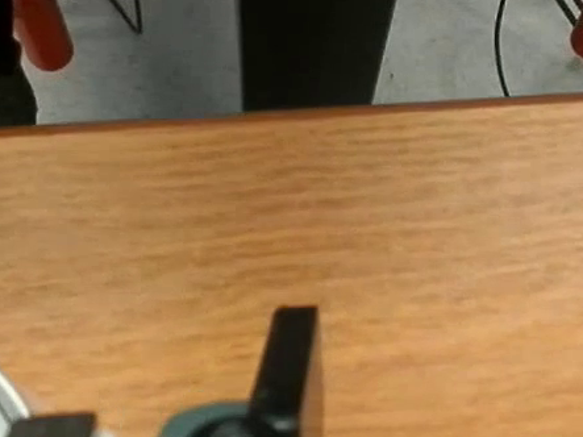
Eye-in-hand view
1. Pick the farther one: the spot at pixel (473, 382) or the spot at pixel (217, 16).
The spot at pixel (217, 16).
2. I need to know which is nearer the camera, the spot at pixel (96, 46) or the spot at pixel (20, 381).
The spot at pixel (20, 381).
3. Please report the distance between the lens and the spot at pixel (17, 365).
Approximately 22.5 centimeters.
4. In this picture, how far from the camera is the spot at pixel (137, 275)?
Approximately 23.3 centimeters.
5. Depth to the spot at pixel (465, 412), please.
Approximately 22.5 centimeters.
6. Calculate the distance from the spot at pixel (473, 382) to the spot at pixel (96, 46).
Approximately 92.5 centimeters.
7. The spot at pixel (217, 16) and the spot at pixel (20, 381): distance?
Approximately 91.3 centimeters.
8. How far is the spot at pixel (465, 412) away from the spot at pixel (137, 275)?
Approximately 8.4 centimeters.
